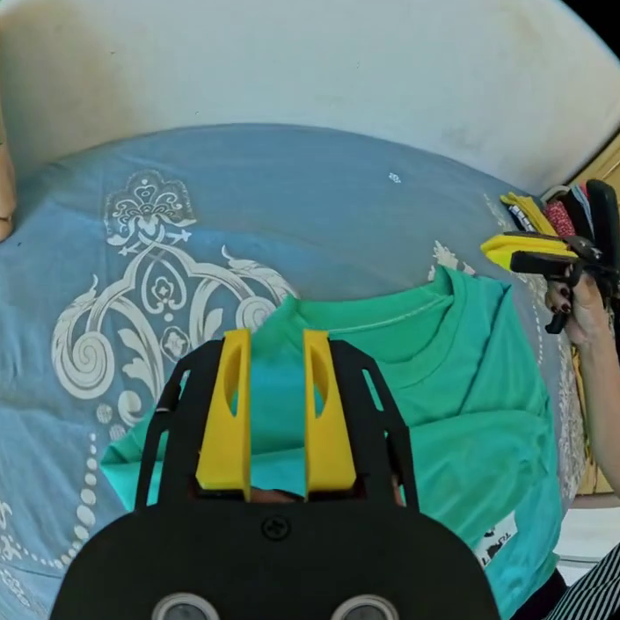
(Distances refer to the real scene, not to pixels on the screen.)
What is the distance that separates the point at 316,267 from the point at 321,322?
0.077 meters

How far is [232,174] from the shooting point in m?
0.344

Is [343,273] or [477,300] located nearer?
[343,273]

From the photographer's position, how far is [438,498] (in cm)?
23.2

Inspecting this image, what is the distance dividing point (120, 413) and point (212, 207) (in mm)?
280

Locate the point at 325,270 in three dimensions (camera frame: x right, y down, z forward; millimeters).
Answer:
(21, -52, 324)

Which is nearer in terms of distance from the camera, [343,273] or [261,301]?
[261,301]

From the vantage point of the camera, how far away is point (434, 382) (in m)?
0.305

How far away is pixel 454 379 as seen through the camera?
31.7cm

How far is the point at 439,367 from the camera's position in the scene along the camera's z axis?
316 millimetres

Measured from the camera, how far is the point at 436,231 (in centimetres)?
45.5

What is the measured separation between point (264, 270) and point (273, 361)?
116mm

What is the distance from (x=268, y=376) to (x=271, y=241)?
0.576 feet

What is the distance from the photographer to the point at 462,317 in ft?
1.191

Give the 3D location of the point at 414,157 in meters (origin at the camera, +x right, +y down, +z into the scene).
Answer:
(0.287, -0.407, 0.571)

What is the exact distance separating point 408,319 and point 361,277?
8.5 cm

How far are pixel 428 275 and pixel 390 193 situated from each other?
182 millimetres

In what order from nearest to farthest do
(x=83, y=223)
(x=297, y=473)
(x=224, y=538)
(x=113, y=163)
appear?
(x=224, y=538), (x=297, y=473), (x=83, y=223), (x=113, y=163)

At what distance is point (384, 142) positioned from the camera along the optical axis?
549 mm

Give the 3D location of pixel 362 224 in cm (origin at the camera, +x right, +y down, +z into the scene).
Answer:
(8.5, -13.6, 38.2)

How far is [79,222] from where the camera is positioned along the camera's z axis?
0.237 m

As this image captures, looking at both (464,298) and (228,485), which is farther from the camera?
(464,298)

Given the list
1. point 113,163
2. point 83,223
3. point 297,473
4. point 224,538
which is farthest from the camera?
point 113,163
